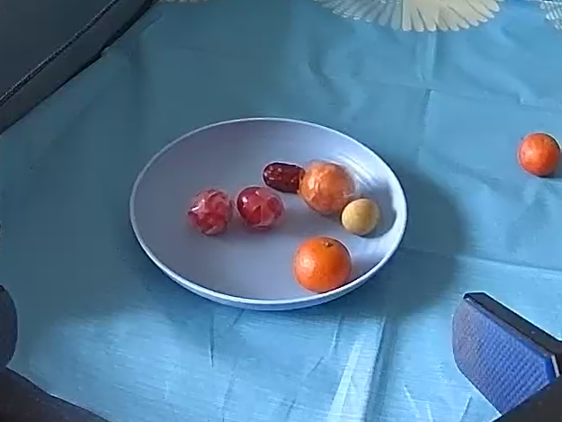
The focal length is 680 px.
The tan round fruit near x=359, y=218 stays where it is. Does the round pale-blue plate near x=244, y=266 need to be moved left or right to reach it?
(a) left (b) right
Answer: (b)
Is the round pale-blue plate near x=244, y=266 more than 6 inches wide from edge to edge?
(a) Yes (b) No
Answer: (a)
